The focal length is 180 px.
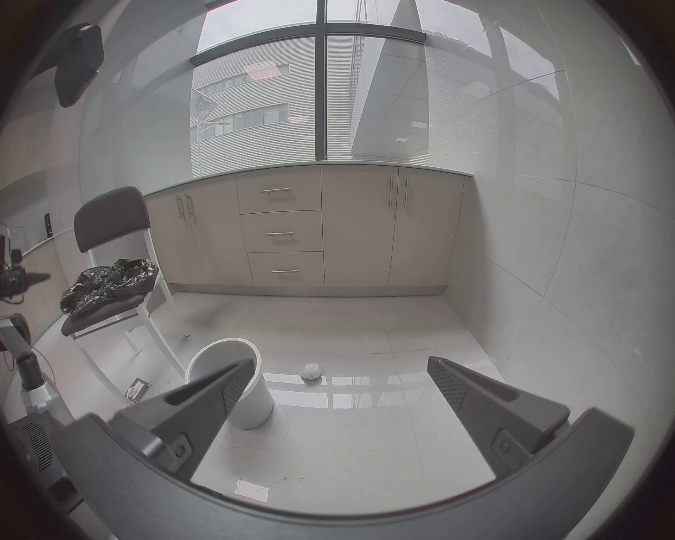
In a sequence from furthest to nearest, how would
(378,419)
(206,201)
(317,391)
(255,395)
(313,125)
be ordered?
1. (313,125)
2. (206,201)
3. (317,391)
4. (378,419)
5. (255,395)

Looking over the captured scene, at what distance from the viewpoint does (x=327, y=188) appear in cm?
83.5

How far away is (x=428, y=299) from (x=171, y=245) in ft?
5.83

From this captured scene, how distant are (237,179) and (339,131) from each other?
79.9cm

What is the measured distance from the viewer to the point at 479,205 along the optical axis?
0.73m

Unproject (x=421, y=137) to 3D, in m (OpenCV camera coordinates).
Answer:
(0.633, -0.991, 1.103)

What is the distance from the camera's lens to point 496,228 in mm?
642

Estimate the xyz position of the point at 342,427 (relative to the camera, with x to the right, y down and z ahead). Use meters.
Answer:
(0.018, 0.508, 0.476)

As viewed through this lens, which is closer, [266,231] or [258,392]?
[258,392]

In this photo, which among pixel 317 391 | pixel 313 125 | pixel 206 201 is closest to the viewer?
pixel 317 391

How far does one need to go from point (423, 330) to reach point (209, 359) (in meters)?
0.95

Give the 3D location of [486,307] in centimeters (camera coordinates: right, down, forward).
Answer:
(71.3, 17.8, 70.8)

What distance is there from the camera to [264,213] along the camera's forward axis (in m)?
0.89

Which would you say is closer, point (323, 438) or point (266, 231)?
point (323, 438)

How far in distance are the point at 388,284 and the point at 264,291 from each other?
2.663 ft

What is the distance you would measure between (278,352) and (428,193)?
41.58 inches

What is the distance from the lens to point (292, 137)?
1.13 meters

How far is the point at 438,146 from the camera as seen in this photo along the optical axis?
101.5 centimetres

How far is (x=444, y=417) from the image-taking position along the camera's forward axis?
466mm

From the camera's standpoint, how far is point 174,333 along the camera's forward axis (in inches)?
31.40

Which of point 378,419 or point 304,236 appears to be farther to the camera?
point 304,236

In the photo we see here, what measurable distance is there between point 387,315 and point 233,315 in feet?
3.02

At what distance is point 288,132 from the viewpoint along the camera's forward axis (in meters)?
1.11
